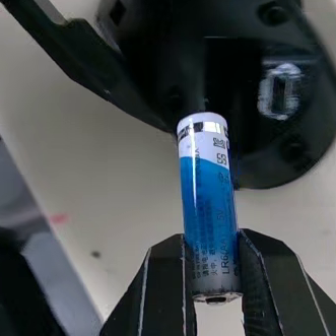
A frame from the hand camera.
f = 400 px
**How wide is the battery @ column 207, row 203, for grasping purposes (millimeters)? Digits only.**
13

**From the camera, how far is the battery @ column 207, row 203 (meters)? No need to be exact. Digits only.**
0.10

